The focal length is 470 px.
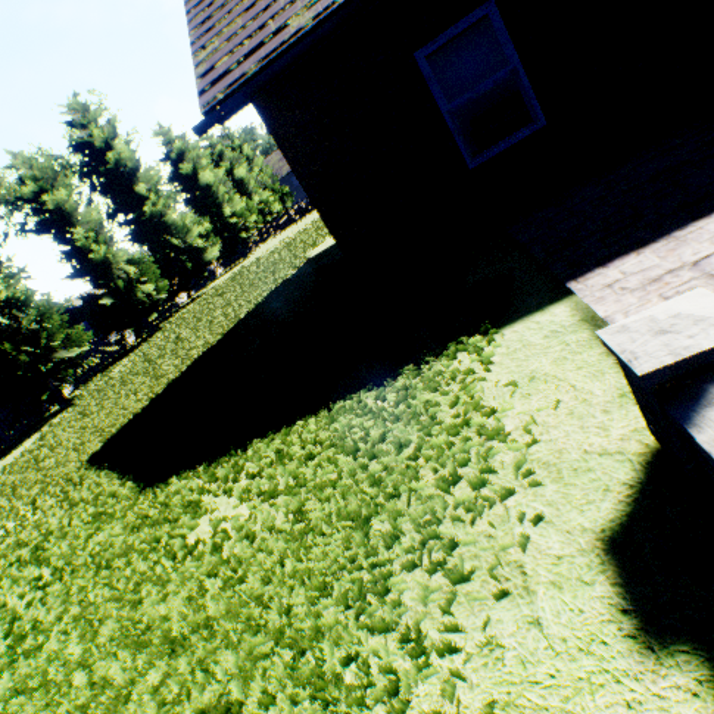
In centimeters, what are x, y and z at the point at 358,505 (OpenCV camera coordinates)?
(0, 99, 319)

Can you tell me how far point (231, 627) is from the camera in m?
2.82

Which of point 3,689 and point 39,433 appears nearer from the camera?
point 3,689

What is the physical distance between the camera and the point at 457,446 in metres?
3.25

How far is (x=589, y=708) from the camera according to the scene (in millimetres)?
1768

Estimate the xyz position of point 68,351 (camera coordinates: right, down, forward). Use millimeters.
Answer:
(-11146, -222, 17338)

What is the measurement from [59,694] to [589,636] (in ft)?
11.1

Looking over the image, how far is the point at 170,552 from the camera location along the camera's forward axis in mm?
3963

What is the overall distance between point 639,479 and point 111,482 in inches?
242

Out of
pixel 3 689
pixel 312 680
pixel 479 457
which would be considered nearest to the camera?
pixel 312 680

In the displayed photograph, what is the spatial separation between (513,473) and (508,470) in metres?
0.10

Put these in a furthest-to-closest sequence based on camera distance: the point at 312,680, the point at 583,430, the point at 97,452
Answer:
1. the point at 97,452
2. the point at 583,430
3. the point at 312,680

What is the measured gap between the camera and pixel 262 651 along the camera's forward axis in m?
2.57

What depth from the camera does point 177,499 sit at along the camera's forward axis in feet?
15.4

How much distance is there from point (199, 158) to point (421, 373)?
38.9 m

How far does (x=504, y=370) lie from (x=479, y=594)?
1.80 m

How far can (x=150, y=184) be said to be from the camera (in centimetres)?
2926

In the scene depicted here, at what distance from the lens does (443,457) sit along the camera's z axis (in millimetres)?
3134

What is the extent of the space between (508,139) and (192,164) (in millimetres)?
37072

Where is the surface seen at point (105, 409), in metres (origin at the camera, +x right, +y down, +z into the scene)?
(-6.31, 1.32, 11.37)

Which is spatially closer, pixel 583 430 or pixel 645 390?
pixel 645 390

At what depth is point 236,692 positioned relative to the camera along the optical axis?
92.1 inches

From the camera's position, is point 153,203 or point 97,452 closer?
point 97,452
